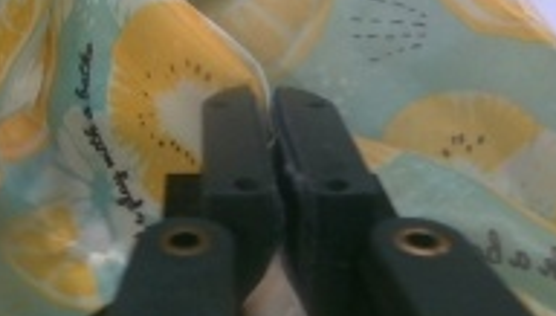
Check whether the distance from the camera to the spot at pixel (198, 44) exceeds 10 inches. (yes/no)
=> no
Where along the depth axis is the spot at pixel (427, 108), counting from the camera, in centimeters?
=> roughly 17.3 centimeters
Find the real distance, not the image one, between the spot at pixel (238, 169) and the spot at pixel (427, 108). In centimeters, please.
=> roughly 10.0 centimeters
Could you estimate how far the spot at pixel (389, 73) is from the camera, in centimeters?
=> roughly 17.3 centimeters
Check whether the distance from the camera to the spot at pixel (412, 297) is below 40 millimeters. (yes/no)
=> no
